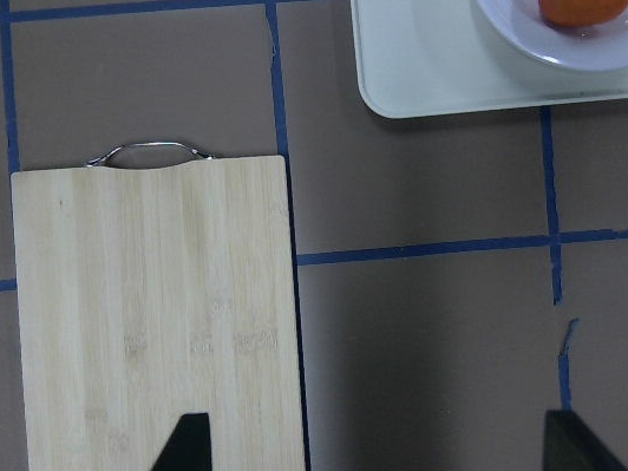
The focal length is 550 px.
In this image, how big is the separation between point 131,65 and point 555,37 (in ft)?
1.236

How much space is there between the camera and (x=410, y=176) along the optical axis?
49.9 cm

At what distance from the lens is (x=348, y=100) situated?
0.500 metres

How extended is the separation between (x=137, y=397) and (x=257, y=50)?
0.329 meters

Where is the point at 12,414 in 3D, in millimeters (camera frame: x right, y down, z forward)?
(-274, 163, 514)

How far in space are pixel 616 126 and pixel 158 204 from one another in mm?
421

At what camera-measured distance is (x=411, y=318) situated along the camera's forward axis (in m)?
0.501

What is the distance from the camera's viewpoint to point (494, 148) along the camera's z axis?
49.5 cm

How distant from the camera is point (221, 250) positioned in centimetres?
49.8

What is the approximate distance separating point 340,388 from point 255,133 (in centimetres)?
24.5

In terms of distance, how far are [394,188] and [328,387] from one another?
7.55 inches

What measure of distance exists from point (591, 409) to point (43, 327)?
50.1 centimetres

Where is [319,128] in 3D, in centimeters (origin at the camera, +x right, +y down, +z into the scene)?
(0.5, -9.8, 50.1)

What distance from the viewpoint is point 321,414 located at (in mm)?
507

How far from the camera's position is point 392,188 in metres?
0.500

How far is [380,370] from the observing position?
19.83 inches

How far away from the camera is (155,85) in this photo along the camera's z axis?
50.4cm

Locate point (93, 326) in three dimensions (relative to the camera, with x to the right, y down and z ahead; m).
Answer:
(-0.196, 0.081, 0.501)
